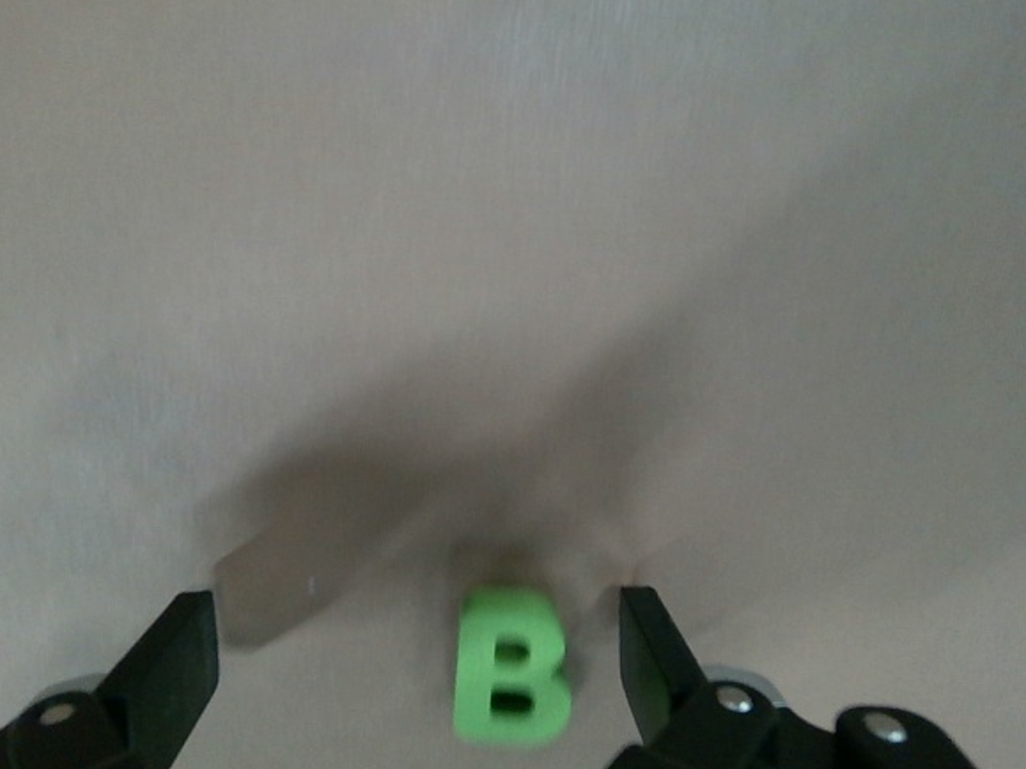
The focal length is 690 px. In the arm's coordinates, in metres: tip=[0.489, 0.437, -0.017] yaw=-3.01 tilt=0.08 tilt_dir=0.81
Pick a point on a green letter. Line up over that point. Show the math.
Green letter: pixel (513, 690)
Spot straight below the gripper: (418, 601)
Error right in the image: about 0.022 m
Error up in the image: about -0.013 m
Image right, in the arm's axes = (cos(yaw), sin(yaw)) = (cos(-3.01), sin(-3.01)) = (-0.991, -0.131)
Image up, in the arm's axes = (-sin(yaw), cos(yaw)) = (0.131, -0.991)
Move = error right * image right + error up * image up = 0.022 * (-0.991, -0.131) + (-0.013) * (0.131, -0.991) = (-0.024, 0.010) m
Target = tip + move = (0.489, 0.437) + (-0.024, 0.010) = (0.465, 0.447) m
Length of the move = sqrt((-0.024)^2 + 0.010^2) = 0.026 m
Already lined up (within 0.02 m)? 0.026 >= 0.02, so no
